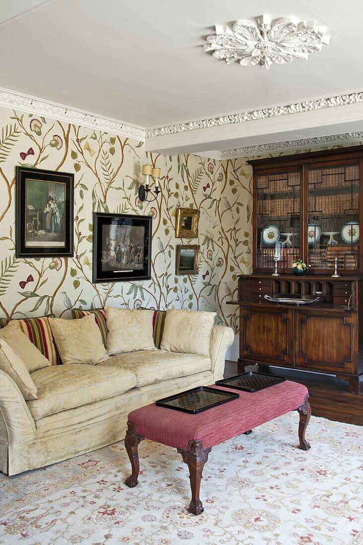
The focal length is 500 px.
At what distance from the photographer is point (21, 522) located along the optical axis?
2652 mm

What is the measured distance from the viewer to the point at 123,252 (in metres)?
5.54

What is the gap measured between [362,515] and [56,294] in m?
3.28

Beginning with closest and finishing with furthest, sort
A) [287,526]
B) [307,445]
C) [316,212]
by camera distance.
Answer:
[287,526]
[307,445]
[316,212]

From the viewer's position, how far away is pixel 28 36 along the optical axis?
3.26 meters

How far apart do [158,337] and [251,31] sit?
9.89ft

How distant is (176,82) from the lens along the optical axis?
4.09m

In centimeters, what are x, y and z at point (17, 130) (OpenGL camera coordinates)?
(-148, 128, -449)

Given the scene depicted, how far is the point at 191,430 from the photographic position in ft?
9.26

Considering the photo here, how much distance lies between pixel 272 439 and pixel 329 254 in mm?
2590

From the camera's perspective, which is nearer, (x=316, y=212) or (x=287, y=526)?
(x=287, y=526)

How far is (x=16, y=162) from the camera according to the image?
450cm

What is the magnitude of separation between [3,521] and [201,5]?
3.03 metres

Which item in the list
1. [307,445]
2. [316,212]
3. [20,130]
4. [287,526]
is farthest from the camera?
[316,212]

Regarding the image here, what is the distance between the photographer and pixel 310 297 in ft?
19.2

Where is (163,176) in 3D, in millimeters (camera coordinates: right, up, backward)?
(-221, 1179, -6094)

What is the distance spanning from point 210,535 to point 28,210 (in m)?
3.20

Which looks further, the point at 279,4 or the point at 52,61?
the point at 52,61

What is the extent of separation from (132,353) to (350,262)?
8.74 feet

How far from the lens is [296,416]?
4.40 metres

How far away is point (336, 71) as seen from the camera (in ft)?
12.4

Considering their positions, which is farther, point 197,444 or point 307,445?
point 307,445

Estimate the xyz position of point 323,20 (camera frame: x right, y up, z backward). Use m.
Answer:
(0.85, 1.51, -2.98)
